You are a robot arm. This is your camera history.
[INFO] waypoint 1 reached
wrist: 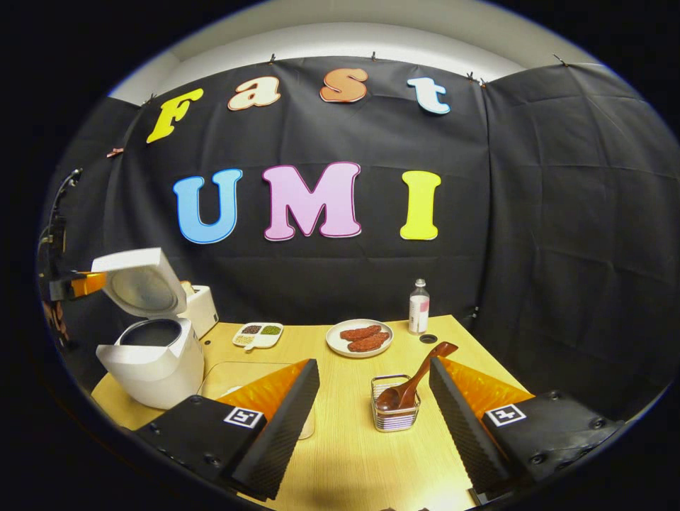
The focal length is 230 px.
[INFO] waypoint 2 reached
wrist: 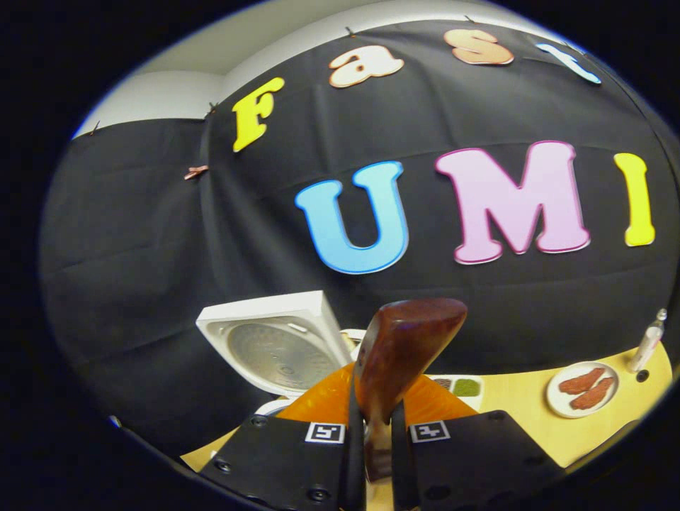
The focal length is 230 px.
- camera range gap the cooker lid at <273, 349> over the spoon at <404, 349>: 246 millimetres.
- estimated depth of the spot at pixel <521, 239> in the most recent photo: 411 millimetres.
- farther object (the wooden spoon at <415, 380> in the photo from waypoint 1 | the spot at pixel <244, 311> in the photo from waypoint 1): The spot at pixel <244, 311> in the photo from waypoint 1.
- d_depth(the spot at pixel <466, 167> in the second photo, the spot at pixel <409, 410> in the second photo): 363 millimetres.
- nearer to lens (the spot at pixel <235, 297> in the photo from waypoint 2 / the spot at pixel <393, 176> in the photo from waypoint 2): The spot at pixel <393, 176> in the photo from waypoint 2.
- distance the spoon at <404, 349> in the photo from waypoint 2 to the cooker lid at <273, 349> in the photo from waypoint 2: 302 millimetres.
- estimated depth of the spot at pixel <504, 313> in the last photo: 462 millimetres.
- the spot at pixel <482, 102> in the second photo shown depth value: 365 millimetres.
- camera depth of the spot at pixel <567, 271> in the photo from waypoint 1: 496 millimetres.
